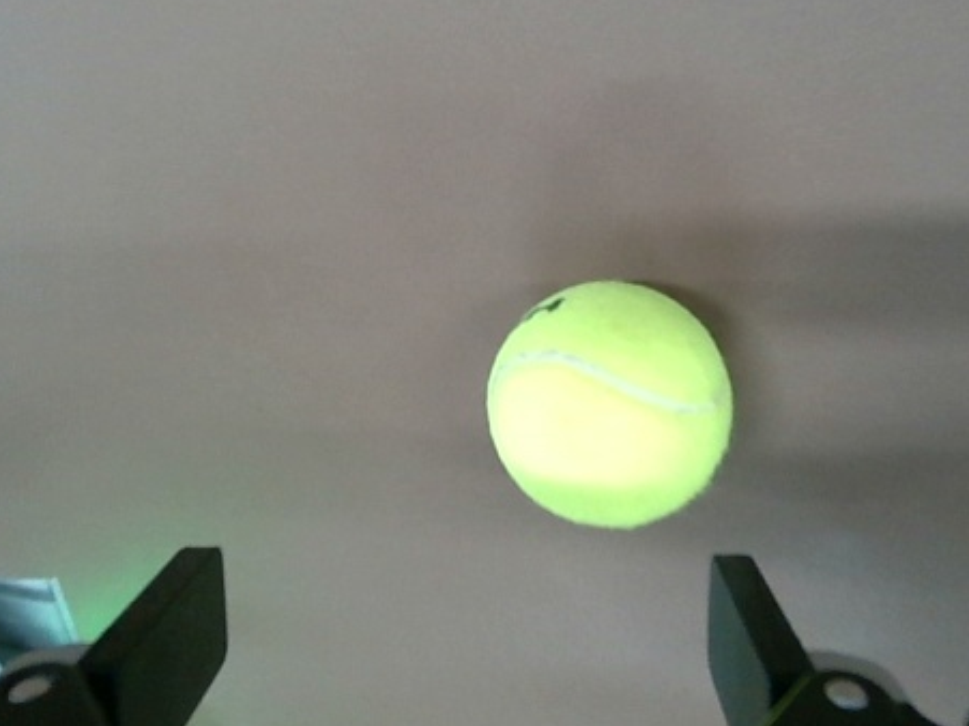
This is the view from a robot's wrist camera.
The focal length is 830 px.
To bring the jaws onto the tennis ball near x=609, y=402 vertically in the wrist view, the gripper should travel 3 cm up.
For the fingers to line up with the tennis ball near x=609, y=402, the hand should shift 3 cm to the right.
